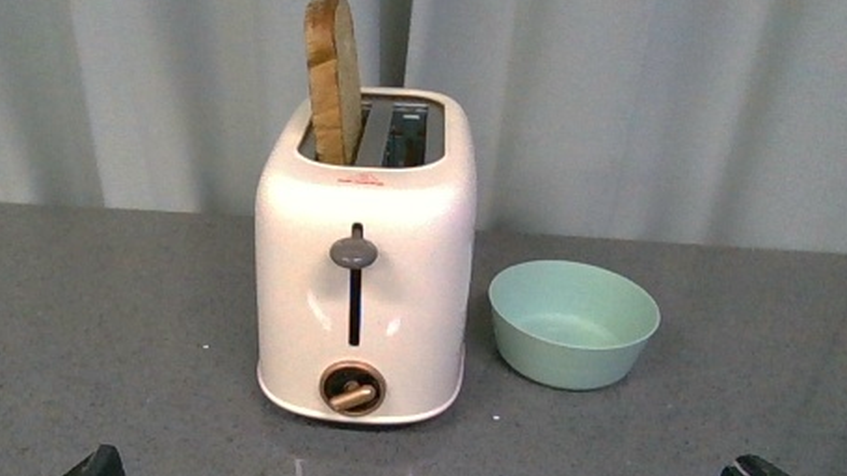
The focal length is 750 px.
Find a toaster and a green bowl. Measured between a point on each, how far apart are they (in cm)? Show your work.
Toaster: at (363, 244), depth ≈ 38.0 cm
Green bowl: at (576, 324), depth ≈ 58.7 cm
Gap in the image plane ≈ 17.7 cm
Depth gap = 58.7 − 38.0 = 20.7 cm
Distance = √(gap in the image plane² + depth gap²) = √(17.7² + 20.7²) = 27.2 cm
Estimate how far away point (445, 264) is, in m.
0.408
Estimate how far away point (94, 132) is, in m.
0.728
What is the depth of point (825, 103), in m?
0.642
